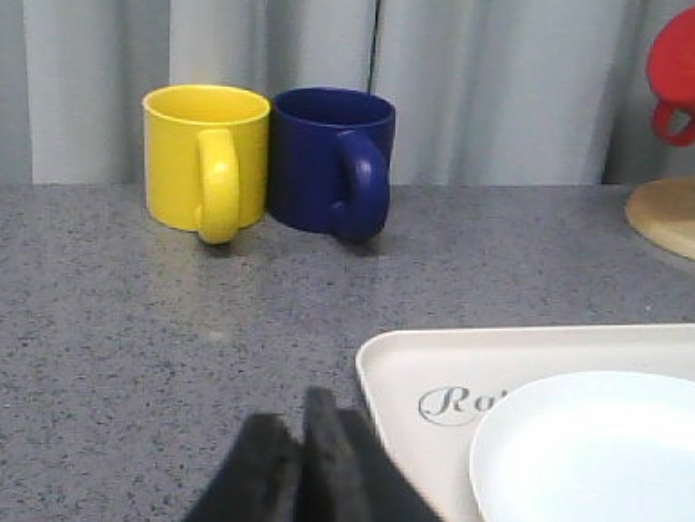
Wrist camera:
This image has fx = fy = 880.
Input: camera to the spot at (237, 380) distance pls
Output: 46 centimeters
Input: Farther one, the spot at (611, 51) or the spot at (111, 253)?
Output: the spot at (611, 51)
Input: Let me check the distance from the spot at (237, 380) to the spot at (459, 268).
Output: 20 centimeters
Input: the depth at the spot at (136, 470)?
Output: 39 centimeters
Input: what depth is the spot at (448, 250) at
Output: 62 centimeters
